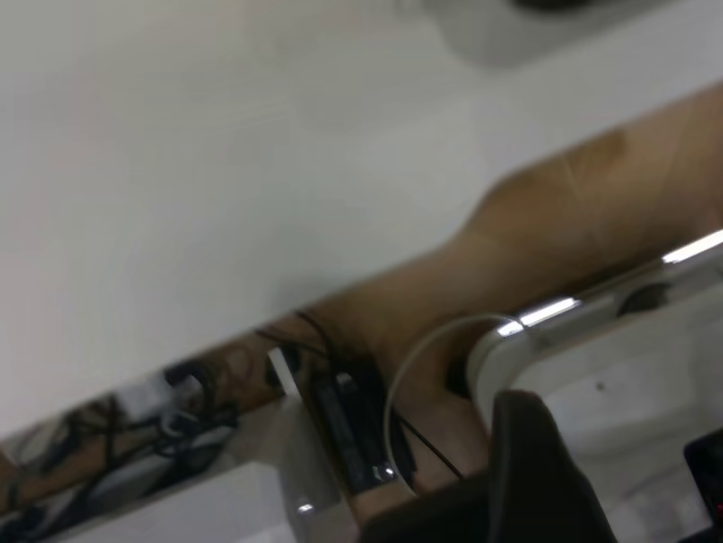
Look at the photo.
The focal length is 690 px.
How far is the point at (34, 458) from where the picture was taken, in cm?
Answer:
127 cm.
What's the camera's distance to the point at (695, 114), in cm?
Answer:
125 cm.
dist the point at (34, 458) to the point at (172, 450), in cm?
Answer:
25 cm.
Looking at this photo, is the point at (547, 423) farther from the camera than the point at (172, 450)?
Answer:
No.
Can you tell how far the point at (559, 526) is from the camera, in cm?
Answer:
8 cm.
